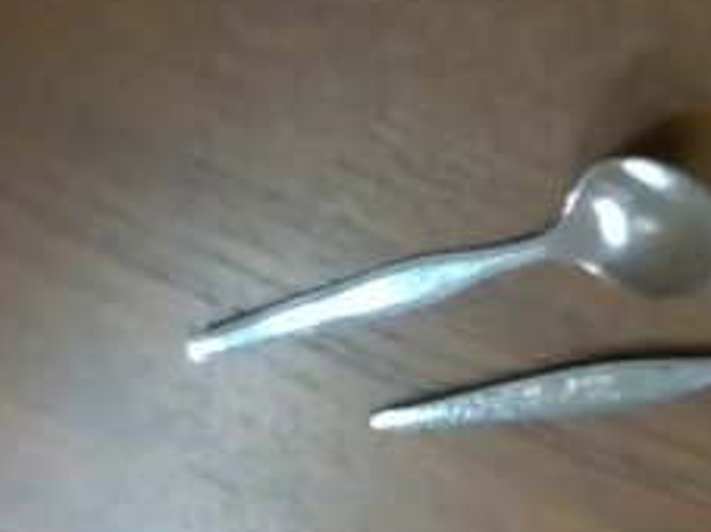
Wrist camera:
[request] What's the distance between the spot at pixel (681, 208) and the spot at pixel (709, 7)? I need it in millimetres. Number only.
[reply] 35
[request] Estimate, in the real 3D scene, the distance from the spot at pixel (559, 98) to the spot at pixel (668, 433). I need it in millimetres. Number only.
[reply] 70
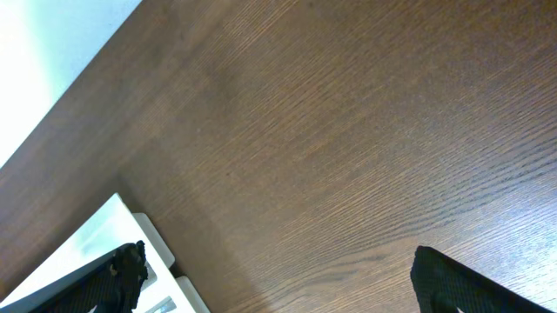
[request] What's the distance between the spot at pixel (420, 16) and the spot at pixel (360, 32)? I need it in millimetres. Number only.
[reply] 56
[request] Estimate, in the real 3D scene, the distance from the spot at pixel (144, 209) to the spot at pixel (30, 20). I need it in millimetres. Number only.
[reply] 255
